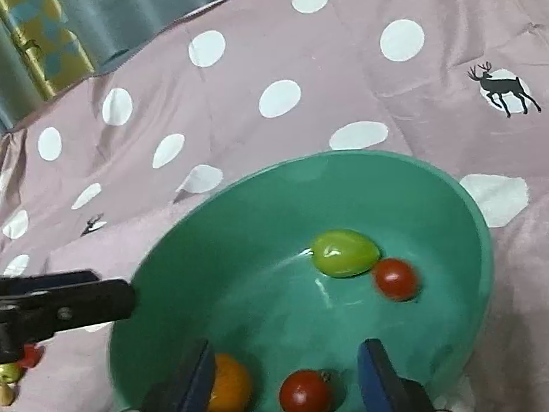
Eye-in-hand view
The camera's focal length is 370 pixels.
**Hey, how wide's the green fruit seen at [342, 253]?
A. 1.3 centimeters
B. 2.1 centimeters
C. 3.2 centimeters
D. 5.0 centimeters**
C.

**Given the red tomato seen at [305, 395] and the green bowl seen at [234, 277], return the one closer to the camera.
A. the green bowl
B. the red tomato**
B.

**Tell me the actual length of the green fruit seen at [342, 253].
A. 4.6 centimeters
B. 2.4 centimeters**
A.

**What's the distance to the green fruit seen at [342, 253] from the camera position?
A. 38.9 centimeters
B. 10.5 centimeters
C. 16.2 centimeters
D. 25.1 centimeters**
D.

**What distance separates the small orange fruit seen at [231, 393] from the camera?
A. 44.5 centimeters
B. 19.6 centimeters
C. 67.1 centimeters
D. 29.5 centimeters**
B.

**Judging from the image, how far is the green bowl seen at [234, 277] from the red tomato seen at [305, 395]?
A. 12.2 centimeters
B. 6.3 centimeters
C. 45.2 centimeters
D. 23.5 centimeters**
A.

